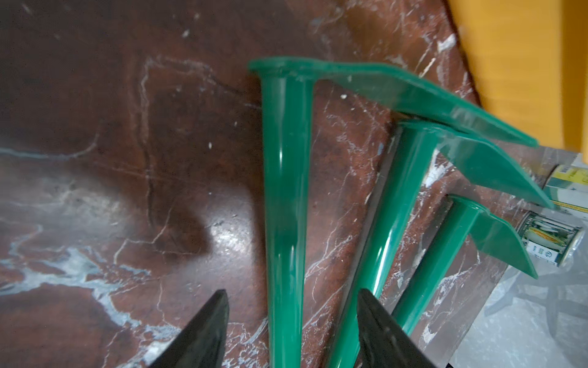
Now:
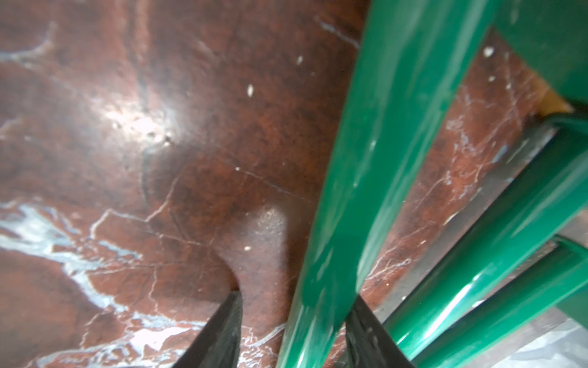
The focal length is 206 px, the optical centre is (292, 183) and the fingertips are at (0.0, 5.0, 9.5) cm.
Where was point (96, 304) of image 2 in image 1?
[116, 323]
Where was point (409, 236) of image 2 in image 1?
[343, 218]
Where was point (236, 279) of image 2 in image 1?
[223, 278]
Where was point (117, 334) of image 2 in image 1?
[132, 351]
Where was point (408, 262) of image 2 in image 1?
[351, 238]
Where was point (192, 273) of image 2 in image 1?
[188, 279]
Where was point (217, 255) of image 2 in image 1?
[205, 260]
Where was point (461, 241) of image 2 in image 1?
[374, 210]
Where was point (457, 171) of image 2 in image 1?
[357, 165]
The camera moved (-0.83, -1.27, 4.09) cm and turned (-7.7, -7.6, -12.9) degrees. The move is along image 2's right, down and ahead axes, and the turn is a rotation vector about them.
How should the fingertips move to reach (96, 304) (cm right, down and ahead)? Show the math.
In image 1: (116, 323)
Lens distortion: small
With the camera's turn undone = (116, 323) rotated by (7.7, 7.6, 12.9) degrees = (148, 243)
Disparity in y = 243 - 304 = -61 px
Pixels from centre = 243 - 183 = 60 px
Depth = (focal length × move down - pixels from centre × move ahead) / disparity = (206 × (-1.27) - 60 × 4.09) / (-61) = (-261.62 - 245.4) / (-61) = -507.02 / (-61) = 8.3 cm
Right of the camera ≈ -7.9 cm
Down from the camera ≈ 4.6 cm
Offset = (right, down, depth) - fingertips = (-7.9, 4.6, 8.3) - (0.0, 5.0, 9.5) = (-7.9, -0.4, -1.2) cm
Between the fingers? no
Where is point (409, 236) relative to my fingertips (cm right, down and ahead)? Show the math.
In image 1: (343, 218)
Lens distortion: small
With the camera's turn undone = (343, 218) rotated by (7.7, 7.6, 12.9) degrees = (365, 205)
Disparity in x = 365 - 409 = -44 px
Pixels from centre = 365 - 292 = 73 px
Depth = (focal length × move right - pixels from centre × move ahead) / disparity = (206 × (-0.83) - 73 × 4.09) / (-44) = (-170.98 - 298.57) / (-44) = -469.55 / (-44) = 10.7 cm
Right of the camera ≈ 6.1 cm
Down from the camera ≈ 2.6 cm
Offset = (right, down, depth) - fingertips = (6.1, 2.6, 10.7) - (0.0, 5.0, 9.5) = (6.1, -2.4, 1.2) cm
Between the fingers? no
